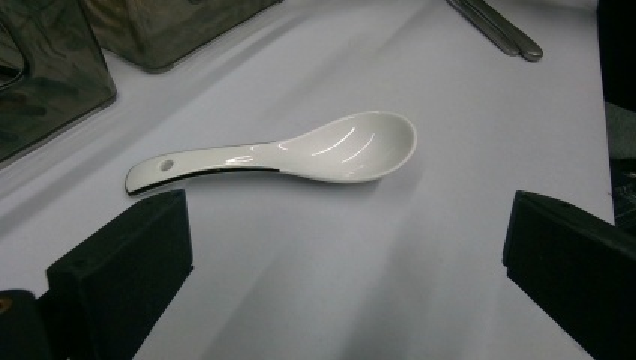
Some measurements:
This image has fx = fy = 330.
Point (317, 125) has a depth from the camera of 7.5 in.
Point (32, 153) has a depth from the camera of 6.0 in.
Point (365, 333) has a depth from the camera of 4.8 in.
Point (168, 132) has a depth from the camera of 6.8 in.
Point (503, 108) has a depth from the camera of 8.7 in.
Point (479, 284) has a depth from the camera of 5.5 in.
